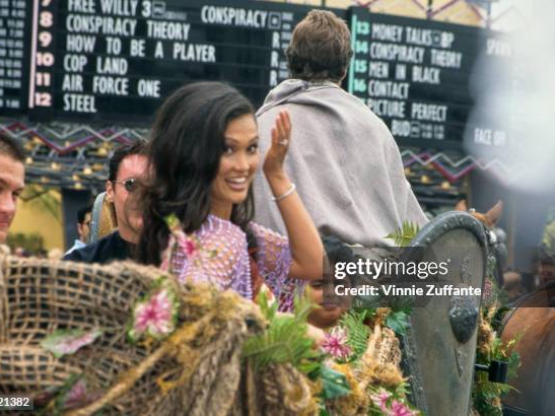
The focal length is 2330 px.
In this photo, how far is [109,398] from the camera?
5.08 meters

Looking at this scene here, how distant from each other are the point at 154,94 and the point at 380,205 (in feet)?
41.0

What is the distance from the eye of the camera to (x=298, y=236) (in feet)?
24.0

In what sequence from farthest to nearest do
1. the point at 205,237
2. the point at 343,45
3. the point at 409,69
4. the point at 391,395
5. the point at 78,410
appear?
the point at 409,69 → the point at 343,45 → the point at 391,395 → the point at 205,237 → the point at 78,410

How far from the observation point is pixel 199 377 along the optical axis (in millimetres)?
5175

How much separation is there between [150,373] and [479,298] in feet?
13.7

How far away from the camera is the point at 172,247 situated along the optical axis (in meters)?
6.21

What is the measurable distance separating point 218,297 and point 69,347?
36cm

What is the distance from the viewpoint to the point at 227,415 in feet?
18.0

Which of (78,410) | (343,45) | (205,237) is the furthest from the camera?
(343,45)

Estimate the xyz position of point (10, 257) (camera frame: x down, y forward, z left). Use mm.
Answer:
(113, 5321, 611)

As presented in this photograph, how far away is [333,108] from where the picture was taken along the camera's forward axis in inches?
393

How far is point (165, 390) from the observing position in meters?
5.15

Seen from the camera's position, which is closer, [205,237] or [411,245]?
[205,237]

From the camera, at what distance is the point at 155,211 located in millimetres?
6557

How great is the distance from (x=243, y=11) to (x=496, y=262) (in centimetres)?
1164

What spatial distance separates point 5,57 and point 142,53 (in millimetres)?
1314

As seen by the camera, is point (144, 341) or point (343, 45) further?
point (343, 45)

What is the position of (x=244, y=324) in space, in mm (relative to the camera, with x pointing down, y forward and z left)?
(263, 5265, 76)

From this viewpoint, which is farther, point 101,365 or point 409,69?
point 409,69

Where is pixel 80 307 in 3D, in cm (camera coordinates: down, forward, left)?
(22, 522, 44)

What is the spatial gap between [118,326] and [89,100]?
55.6 ft

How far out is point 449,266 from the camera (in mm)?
9011
